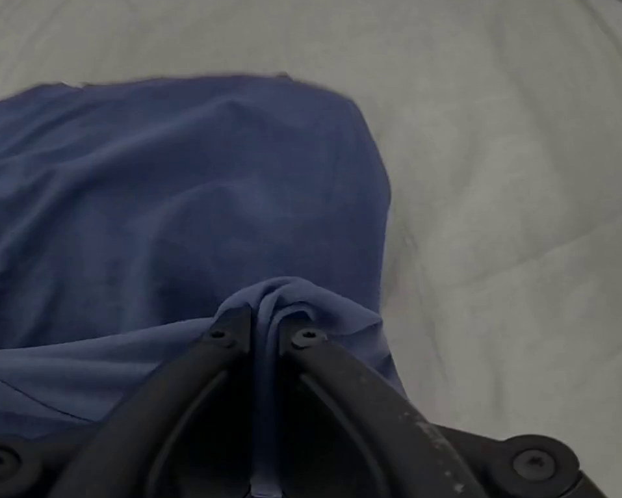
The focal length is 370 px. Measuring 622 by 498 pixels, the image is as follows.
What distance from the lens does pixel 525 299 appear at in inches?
7.22

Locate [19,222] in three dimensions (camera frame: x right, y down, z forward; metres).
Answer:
(-0.170, -0.005, 0.174)

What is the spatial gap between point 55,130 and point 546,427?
34.5 cm

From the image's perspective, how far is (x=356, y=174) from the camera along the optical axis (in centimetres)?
19.7

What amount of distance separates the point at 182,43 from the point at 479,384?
0.335 metres

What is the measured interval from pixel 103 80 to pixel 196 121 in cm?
13.2

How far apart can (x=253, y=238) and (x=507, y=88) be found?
9.34 inches

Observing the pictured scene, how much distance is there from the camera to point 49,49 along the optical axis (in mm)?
278

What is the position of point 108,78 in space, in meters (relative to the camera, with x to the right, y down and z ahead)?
(-0.171, -0.136, 0.253)

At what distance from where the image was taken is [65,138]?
20.2 cm

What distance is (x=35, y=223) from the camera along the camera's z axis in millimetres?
174

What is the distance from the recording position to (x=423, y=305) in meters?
0.183

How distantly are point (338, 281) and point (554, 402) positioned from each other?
0.132 m

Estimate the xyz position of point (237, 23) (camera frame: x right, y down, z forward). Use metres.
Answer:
(-0.068, -0.210, 0.296)

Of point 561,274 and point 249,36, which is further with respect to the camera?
point 249,36

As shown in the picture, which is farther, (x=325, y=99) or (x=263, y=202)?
(x=325, y=99)

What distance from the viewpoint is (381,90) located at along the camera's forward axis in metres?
0.252

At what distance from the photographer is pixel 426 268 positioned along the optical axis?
192mm

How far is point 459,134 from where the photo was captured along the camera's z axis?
0.233 meters

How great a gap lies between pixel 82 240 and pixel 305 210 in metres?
0.123

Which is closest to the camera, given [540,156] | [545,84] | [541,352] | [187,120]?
[541,352]

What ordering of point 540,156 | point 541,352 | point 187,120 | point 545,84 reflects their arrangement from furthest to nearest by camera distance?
point 545,84, point 540,156, point 187,120, point 541,352

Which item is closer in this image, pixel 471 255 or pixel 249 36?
pixel 471 255
